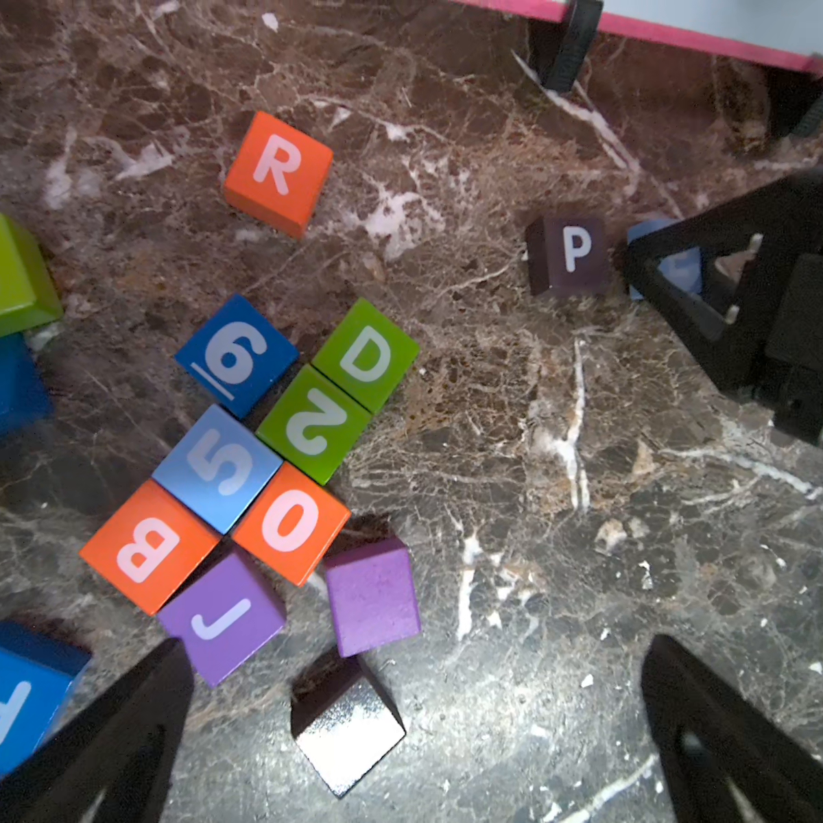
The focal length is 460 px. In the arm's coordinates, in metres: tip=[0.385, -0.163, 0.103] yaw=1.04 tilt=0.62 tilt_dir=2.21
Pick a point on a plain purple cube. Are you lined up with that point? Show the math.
Plain purple cube: pixel (368, 575)
Spot straight below the gripper: (360, 572)
Error right in the image ~ 0.003 m
Error up in the image ~ -0.001 m
Image right, in the arm's axes = (cos(yaw), sin(yaw)) = (cos(1.04), sin(1.04)) = (0.506, 0.862)
Image up, in the arm's axes = (-sin(yaw), cos(yaw)) = (-0.862, 0.506)
Move = error right * image right + error up * image up = 0.003 * (0.506, 0.862) + (-0.001) * (-0.862, 0.506) = (0.002, 0.002) m
Target = tip + move = (0.385, -0.163) + (0.002, 0.002) = (0.387, -0.161) m
Distance to move = sqrt(0.002**2 + 0.002**2) = 0.003 m
Lined up (within 0.02 m)? 0.003 < 0.02, so yes
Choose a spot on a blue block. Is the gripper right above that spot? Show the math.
Blue block: pixel (236, 355)
Spot straight below the gripper: (360, 572)
Error right in the image ~ -0.043 m
Error up in the image ~ 0.071 m
Image right, in the arm's axes = (cos(yaw), sin(yaw)) = (cos(1.04), sin(1.04)) = (0.506, 0.862)
Image up, in the arm's axes = (-sin(yaw), cos(yaw)) = (-0.862, 0.506)
Move = error right * image right + error up * image up = -0.043 * (0.506, 0.862) + 0.071 * (-0.862, 0.506) = (-0.083, -0.001) m
Target = tip + move = (0.385, -0.163) + (-0.083, -0.001) = (0.302, -0.164) m
Distance to move = sqrt((-0.083)**2 + (-0.001)**2) = 0.083 m
Lined up (within 0.02 m)? 0.083 >= 0.02, so no
